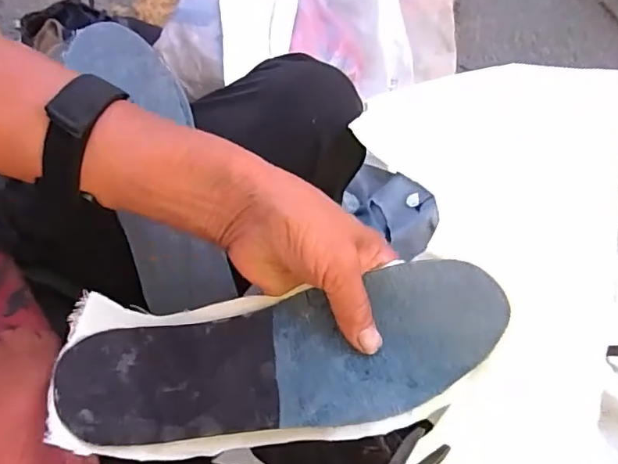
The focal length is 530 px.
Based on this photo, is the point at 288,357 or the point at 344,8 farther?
the point at 344,8

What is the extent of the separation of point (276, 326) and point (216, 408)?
0.059m

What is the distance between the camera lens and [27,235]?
0.375m

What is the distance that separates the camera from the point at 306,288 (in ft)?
1.055

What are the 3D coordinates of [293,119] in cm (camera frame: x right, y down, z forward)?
(-1.2, -7.9, 38.1)

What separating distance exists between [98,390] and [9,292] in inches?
3.02

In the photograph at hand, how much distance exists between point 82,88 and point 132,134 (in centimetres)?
3.6

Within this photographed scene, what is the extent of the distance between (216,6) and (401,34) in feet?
0.952

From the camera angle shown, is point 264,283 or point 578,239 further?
point 578,239

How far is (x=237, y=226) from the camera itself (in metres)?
0.289

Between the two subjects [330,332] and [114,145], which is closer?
[114,145]

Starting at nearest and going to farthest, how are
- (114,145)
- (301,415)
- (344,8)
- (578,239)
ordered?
(114,145), (301,415), (578,239), (344,8)

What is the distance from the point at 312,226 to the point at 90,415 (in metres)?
0.166

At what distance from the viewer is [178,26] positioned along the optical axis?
2.695ft

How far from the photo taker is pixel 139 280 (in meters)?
0.379

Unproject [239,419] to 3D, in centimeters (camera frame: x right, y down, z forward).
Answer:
(-4.1, 10.8, 30.1)

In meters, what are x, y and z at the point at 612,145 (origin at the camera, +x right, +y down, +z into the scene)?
(0.232, -0.066, 0.437)

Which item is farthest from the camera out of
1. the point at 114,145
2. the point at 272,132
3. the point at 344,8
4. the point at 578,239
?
the point at 344,8

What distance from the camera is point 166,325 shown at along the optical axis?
1.064 ft

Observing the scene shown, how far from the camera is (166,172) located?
278 mm

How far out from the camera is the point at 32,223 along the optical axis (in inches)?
14.95

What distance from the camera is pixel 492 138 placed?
1.518 ft

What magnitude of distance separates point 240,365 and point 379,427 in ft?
0.281
